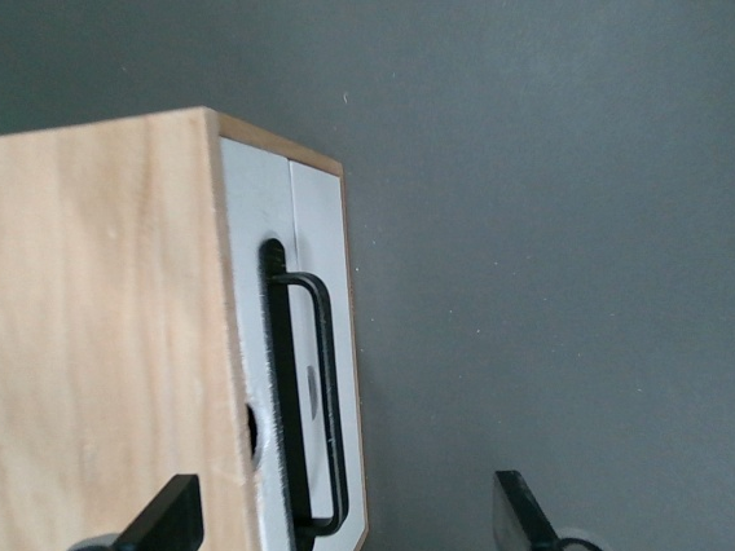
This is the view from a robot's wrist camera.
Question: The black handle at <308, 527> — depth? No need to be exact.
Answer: 13in.

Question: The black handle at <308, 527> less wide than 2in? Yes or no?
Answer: Yes.

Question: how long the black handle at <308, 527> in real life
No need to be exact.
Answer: 7in.

